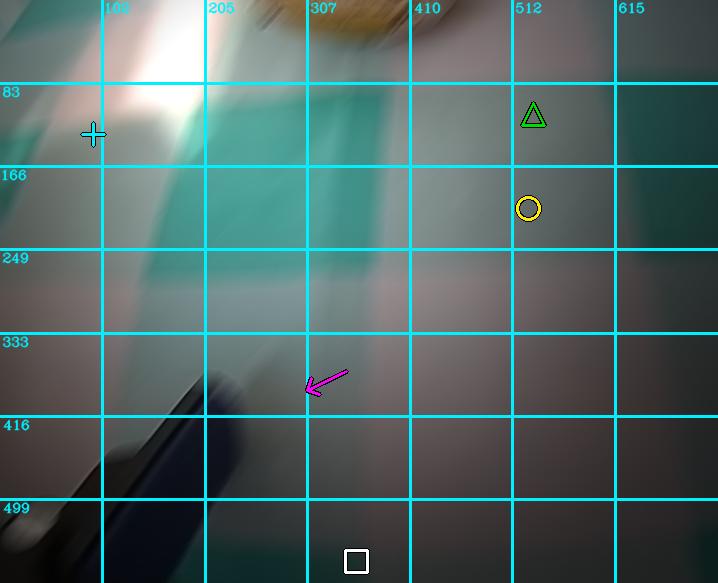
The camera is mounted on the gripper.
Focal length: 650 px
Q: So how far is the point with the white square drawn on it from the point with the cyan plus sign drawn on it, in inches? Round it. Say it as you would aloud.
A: Six inches.
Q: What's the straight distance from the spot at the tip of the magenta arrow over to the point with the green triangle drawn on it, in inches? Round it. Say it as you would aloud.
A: Three inches.
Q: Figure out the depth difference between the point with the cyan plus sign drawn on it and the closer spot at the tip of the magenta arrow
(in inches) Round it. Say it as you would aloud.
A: Two inches.
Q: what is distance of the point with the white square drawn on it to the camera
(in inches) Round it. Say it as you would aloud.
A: Four inches.
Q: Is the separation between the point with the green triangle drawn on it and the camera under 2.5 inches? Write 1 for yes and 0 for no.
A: 0
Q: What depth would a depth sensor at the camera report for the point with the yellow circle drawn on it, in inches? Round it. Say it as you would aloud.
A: Five inches.
